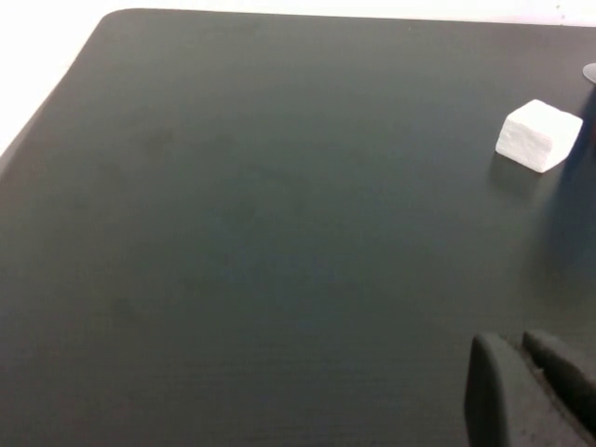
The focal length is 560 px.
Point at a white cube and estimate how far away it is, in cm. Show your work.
Position in the image: (538, 135)
Opposite edges: (505, 121), (570, 150)
Apparent size = √((570 − 505)² + (150 − 121)²) = 71 px
True size ≈ 4.6 cm
Depth = focal length × true size / apparent size = 560 × 4.6 / 71 = 36.3 cm
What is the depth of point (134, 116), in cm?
38.6
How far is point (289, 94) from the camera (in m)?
0.426
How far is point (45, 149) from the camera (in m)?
0.348
